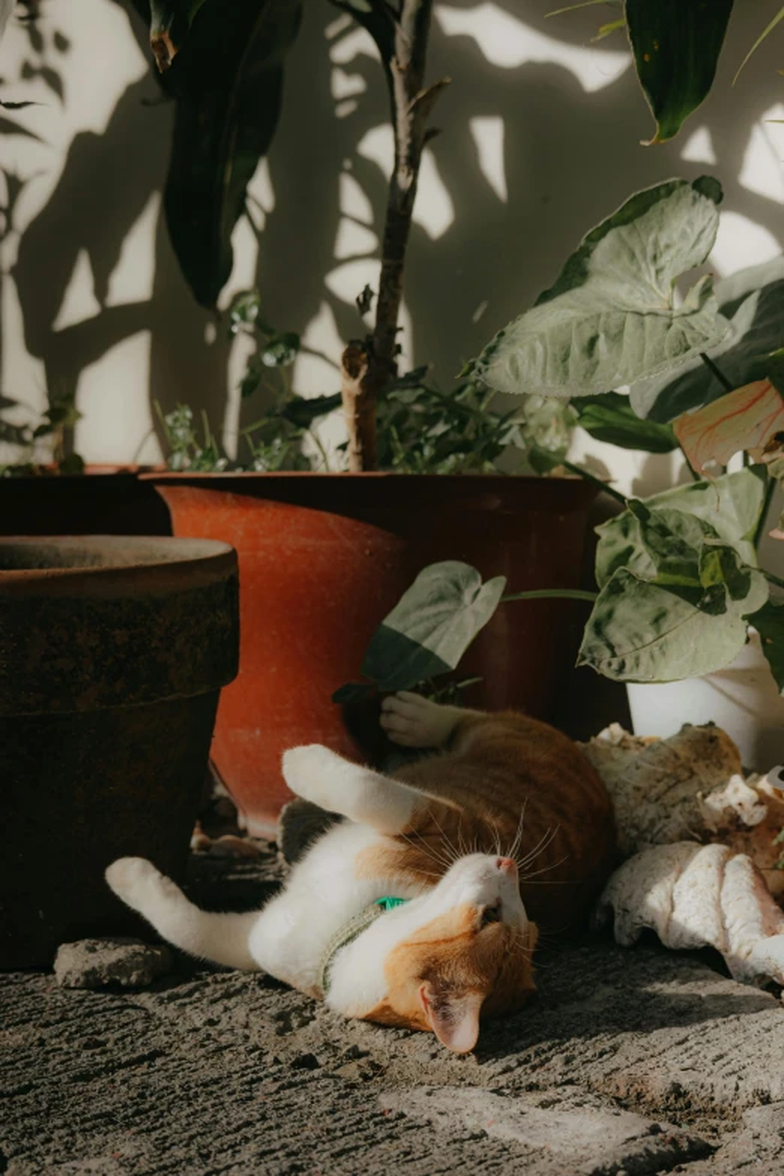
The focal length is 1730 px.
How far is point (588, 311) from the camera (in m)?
1.275
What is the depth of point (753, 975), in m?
1.255
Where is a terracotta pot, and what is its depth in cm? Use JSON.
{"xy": [359, 581], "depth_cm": 154.6}
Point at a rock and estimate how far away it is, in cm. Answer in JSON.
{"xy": [110, 963], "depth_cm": 125.5}
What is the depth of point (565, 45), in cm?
175.4
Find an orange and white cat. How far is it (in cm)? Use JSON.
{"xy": [422, 855], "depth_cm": 123.7}
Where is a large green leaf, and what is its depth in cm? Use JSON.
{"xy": [619, 301], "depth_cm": 129.2}
